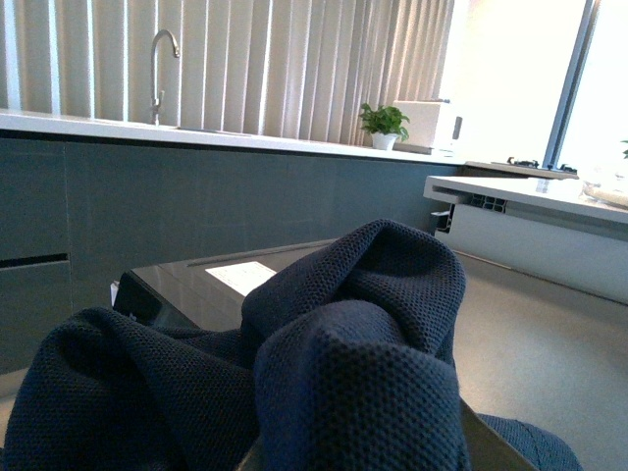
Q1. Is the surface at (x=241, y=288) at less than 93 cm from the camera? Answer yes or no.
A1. yes

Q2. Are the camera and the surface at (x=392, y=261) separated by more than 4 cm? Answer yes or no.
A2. yes

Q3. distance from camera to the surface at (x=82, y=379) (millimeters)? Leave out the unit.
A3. 87

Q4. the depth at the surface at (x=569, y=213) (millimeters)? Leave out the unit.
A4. 593

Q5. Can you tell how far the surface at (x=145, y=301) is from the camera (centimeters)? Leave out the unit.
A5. 37.2

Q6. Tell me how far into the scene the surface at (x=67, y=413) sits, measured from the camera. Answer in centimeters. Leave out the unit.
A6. 8.4

